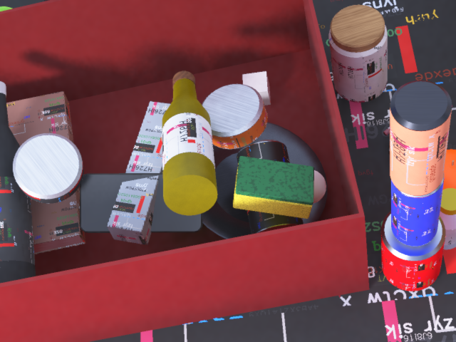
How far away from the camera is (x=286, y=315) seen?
101.1 cm

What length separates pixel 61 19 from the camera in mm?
1078

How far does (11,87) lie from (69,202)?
0.828 ft

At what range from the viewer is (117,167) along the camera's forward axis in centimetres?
116.3

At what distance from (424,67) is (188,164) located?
0.466m

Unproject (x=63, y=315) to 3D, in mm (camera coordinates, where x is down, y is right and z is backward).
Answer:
(176, -199, -952)

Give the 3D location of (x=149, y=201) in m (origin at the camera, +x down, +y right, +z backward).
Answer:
(0.039, -0.099, -0.985)

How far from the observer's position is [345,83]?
3.637 ft

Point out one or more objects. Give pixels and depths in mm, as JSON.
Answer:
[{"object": "sponge", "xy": [274, 187], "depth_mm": 896}, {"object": "box", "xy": [143, 191], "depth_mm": 994}]

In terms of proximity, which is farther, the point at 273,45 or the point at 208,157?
the point at 273,45

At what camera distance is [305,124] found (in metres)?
1.141

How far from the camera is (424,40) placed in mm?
1178

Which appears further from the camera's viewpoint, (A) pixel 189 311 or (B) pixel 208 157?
(A) pixel 189 311

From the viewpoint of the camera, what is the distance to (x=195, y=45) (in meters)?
1.163

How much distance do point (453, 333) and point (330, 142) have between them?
0.314 meters

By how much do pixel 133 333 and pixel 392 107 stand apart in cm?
51.4

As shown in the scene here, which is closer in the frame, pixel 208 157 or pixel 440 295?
pixel 208 157

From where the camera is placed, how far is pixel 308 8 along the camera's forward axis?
39.92 inches
